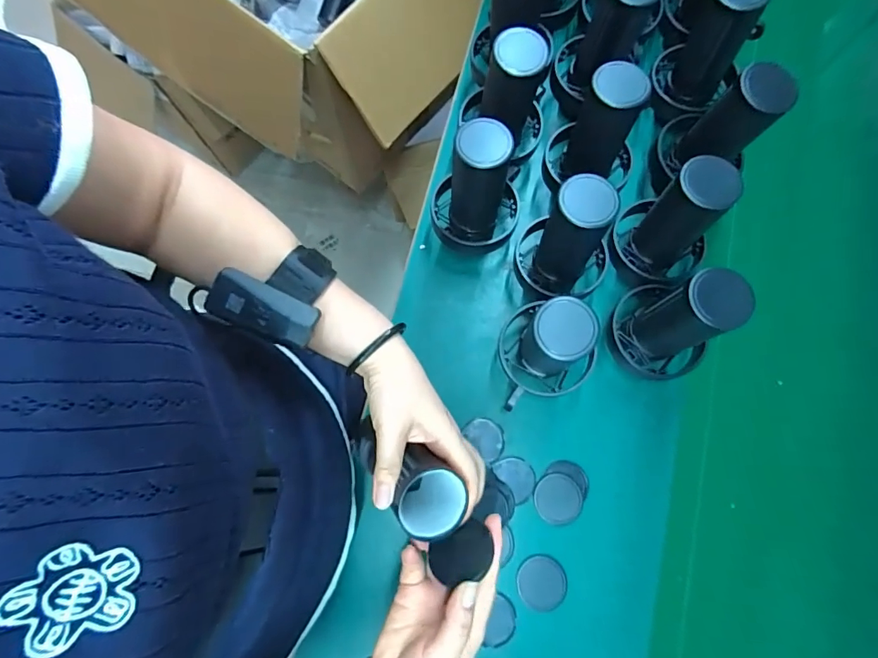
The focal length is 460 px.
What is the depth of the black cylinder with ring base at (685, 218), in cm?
45.4
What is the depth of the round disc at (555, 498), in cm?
48.9
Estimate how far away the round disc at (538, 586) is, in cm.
47.5
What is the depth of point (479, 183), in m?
0.428
